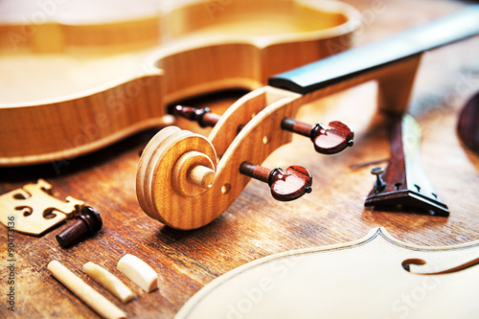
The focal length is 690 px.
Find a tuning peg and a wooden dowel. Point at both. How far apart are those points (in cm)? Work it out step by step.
Tuning peg: at (281, 180), depth ≈ 36.7 cm
Wooden dowel: at (85, 291), depth ≈ 35.8 cm
Offset across the image ≈ 11.7 cm
Depth offset = 36.7 − 35.8 = 0.9 cm
Distance = √(offset across the image² + depth offset²) = √(11.7² + 0.9²) = 11.7 cm
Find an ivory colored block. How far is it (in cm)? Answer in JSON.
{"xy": [108, 282], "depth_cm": 36.3}
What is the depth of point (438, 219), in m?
0.420
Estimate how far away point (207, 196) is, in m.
0.397
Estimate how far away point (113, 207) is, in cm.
44.0
